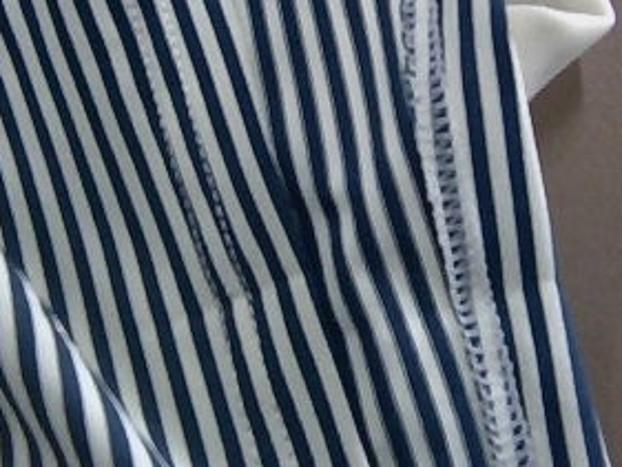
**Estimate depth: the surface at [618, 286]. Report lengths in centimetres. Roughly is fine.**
Approximately 19 cm.

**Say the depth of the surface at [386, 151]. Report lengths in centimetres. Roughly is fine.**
Approximately 19 cm.

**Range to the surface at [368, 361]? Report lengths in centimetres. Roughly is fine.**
Approximately 19 cm.

